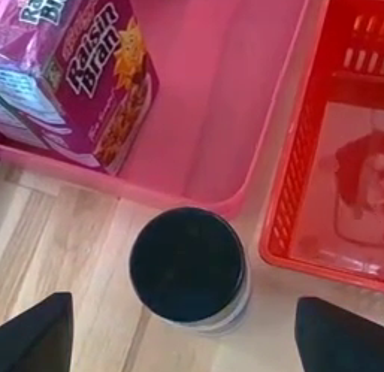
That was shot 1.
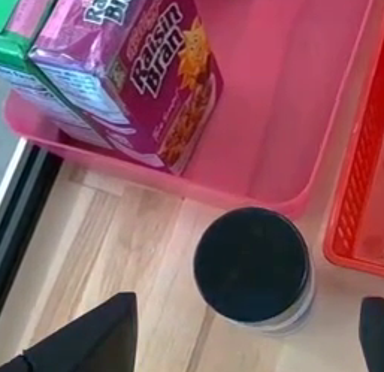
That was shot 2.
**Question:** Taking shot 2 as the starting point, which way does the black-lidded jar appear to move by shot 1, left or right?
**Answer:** left

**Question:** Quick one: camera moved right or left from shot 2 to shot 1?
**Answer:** right

